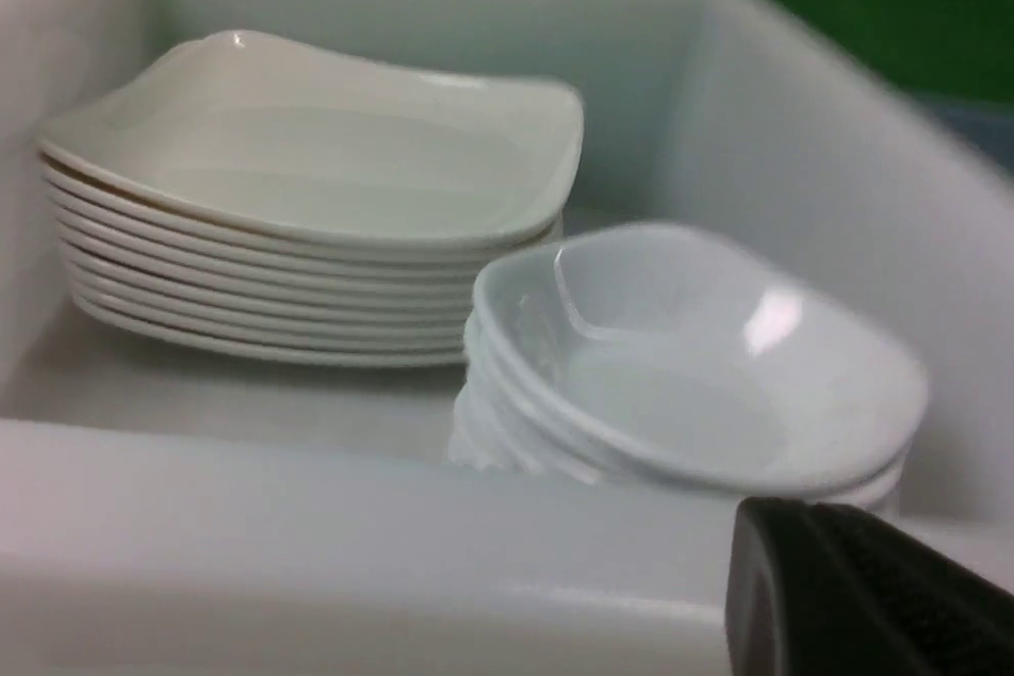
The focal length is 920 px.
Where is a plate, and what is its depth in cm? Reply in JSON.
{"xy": [301, 142], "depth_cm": 48.5}
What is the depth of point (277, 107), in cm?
52.0
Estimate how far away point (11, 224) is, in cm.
39.5
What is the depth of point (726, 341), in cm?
31.9
